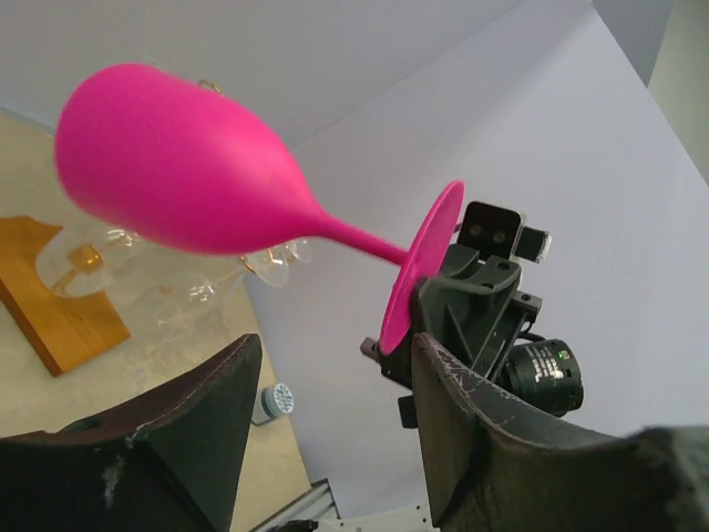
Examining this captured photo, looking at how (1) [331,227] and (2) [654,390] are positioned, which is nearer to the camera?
(1) [331,227]

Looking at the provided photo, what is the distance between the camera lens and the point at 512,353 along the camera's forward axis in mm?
327

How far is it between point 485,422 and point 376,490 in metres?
0.92

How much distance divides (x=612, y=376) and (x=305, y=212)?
0.80 meters

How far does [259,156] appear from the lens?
0.18 m

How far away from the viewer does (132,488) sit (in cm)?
6.2

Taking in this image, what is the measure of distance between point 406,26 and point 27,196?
716 millimetres

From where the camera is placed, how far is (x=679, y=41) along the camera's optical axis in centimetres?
183.7

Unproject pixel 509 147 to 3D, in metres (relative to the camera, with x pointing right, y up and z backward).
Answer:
(0.305, 0.249, -0.878)

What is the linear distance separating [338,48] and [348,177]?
27.9 cm

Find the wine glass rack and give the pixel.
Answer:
[55,299]

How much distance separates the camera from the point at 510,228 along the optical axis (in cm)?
31.0

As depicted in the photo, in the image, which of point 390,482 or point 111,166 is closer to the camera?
point 111,166

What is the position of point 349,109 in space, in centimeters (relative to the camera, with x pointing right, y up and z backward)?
(-2.5, 37.6, -100.8)

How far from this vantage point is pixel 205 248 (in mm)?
192

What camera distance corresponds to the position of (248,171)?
17.3 cm

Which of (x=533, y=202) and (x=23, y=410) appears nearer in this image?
(x=23, y=410)

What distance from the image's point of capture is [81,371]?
57.1 centimetres
